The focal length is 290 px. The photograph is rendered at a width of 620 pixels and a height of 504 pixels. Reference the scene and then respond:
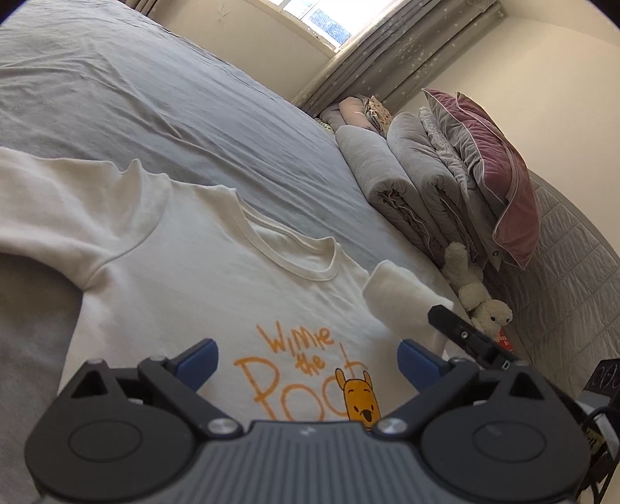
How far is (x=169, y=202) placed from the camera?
223 mm

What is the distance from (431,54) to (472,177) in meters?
2.015

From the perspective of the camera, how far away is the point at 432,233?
2.780ft

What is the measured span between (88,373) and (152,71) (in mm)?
585

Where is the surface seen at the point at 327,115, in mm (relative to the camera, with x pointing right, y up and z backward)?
(149, 1222, -1997)

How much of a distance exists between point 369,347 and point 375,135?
0.967m

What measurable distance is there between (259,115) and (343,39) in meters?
2.044

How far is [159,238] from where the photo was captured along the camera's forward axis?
18.9cm

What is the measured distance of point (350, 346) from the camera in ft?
0.880

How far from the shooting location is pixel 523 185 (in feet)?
1.994

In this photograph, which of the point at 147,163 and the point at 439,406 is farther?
the point at 147,163

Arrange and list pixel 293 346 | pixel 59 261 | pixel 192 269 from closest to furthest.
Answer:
1. pixel 59 261
2. pixel 192 269
3. pixel 293 346

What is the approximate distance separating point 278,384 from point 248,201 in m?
0.218

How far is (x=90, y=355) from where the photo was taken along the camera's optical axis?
0.338 feet

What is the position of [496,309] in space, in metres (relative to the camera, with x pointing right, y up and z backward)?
(0.548, -0.102, -0.712)

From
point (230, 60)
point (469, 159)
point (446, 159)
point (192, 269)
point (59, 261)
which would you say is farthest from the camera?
point (230, 60)

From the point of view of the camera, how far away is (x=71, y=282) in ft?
0.404

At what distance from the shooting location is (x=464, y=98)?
0.803 m

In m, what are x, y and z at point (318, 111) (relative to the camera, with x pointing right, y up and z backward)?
(0.084, 1.305, -2.071)

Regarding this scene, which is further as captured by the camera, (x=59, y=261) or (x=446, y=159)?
(x=446, y=159)

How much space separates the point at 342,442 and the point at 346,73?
7.984ft

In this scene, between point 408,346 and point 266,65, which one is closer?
point 408,346

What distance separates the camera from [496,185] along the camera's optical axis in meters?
0.604
